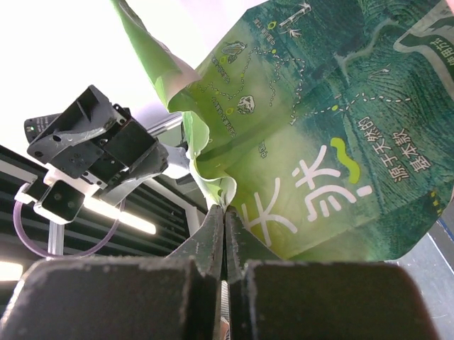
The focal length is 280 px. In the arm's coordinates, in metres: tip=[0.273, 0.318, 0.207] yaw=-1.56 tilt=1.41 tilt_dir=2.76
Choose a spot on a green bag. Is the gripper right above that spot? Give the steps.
Green bag: at (319, 120)
Spot straight below the gripper: (256, 198)
Error right in the picture ≈ -0.024 m, ignoring height (the point only appears right of the landing spot because of the viewpoint)
Error up in the picture ≈ -0.010 m, ignoring height (the point only appears above the landing spot because of the viewpoint)
Picture right, in the arm's axes = (cos(yaw), sin(yaw)) = (cos(-1.56), sin(-1.56)) = (0.011, -1.000)
Picture up, in the arm's axes = (-sin(yaw), cos(yaw)) = (1.000, 0.011)
Move = error right × picture right + error up × picture up = -0.024 × (0.011, -1.000) + (-0.010) × (1.000, 0.011) = (-0.010, 0.024) m
Target = tip + move = (0.273, 0.318) + (-0.010, 0.024) = (0.263, 0.342) m
Length of the move = √((-0.010)² + 0.024²) = 0.026 m
Lined up (within 0.02 m)? 0.026 ≥ 0.02, so no
